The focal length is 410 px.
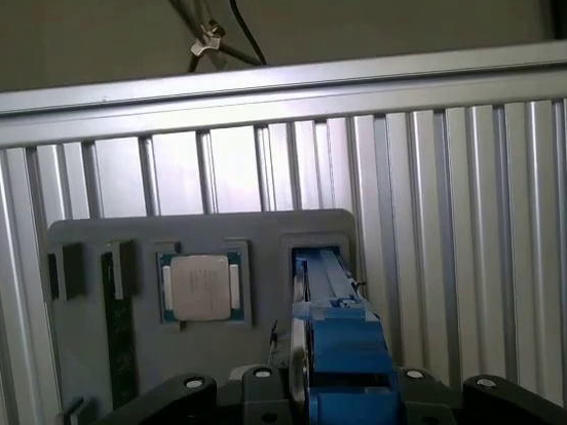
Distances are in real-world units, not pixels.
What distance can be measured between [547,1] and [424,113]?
1003mm

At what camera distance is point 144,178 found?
276mm

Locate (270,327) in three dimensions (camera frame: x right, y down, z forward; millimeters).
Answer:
(-8, 77, 268)

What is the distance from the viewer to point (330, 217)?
26.7 cm

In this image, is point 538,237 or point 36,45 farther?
point 36,45

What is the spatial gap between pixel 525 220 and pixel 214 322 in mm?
221

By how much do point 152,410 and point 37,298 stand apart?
0.233 m

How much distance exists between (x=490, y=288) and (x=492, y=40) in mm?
931

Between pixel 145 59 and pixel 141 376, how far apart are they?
915 mm

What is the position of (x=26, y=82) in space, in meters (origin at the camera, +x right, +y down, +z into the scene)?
(-0.636, -0.321, 1.021)

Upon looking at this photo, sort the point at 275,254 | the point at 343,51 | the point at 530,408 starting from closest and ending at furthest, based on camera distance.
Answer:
the point at 530,408 < the point at 275,254 < the point at 343,51

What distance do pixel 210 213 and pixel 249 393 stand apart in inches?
7.27

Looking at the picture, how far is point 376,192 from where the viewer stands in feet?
0.895

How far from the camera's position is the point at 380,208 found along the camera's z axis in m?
0.274

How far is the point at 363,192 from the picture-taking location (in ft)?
0.896

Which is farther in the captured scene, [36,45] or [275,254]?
[36,45]

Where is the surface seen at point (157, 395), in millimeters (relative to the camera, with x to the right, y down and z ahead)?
(-32, 46, 101)

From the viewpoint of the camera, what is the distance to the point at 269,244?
0.875ft

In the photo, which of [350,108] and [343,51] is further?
[343,51]

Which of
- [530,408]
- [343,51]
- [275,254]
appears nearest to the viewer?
[530,408]

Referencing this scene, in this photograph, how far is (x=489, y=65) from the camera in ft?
0.880

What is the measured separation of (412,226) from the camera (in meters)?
0.273

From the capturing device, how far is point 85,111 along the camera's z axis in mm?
277
